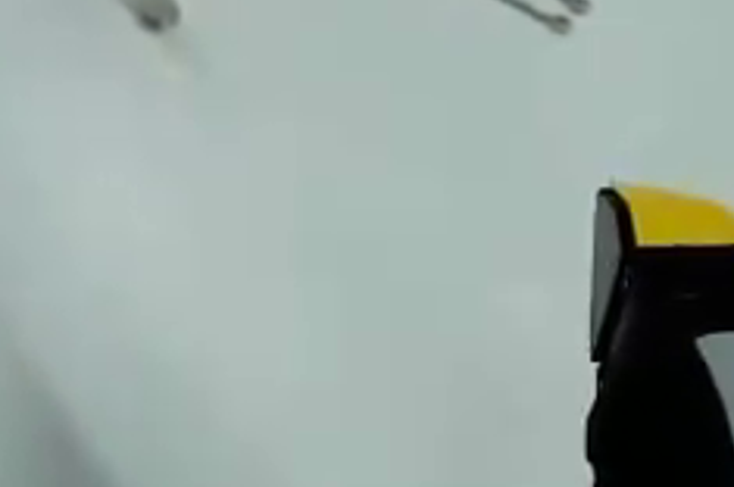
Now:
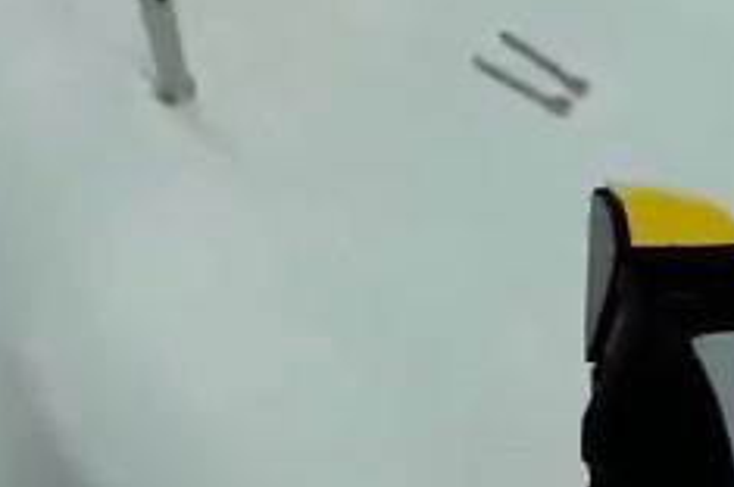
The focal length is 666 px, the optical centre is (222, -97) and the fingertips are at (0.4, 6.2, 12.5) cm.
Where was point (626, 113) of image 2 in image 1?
[627, 35]
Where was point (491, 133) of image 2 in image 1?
[484, 57]
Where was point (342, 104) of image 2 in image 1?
[330, 25]
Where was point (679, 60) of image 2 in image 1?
out of view
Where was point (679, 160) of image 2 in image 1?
[678, 93]
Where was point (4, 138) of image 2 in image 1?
out of view
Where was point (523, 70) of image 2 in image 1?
out of view
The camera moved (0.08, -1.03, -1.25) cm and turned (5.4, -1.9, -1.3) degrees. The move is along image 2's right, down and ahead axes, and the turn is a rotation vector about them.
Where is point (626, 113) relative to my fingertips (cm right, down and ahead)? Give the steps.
Match in image 1: (627, 35)
Lens distortion: too large to triangulate
Depth by eye ≈ 23.7 cm
Right of the camera ≈ 17.3 cm
Down from the camera ≈ 9.0 cm
Offset = (right, down, depth) - fingertips = (17.3, 9.0, 23.7) - (0.4, 6.2, 12.5) = (16.9, 2.8, 11.2) cm
Is that point where the fingertips would close? no
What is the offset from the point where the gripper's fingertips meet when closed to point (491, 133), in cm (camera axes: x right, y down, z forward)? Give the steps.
Match in image 1: (484, 57)
Lens distortion: too large to triangulate
Depth by eye ≈ 24.6 cm
Right of the camera ≈ 11.0 cm
Down from the camera ≈ 9.5 cm
Offset = (right, down, depth) - fingertips = (11.0, 9.5, 24.6) - (0.4, 6.2, 12.5) = (10.6, 3.3, 12.1) cm
Is that point where the fingertips would close? no
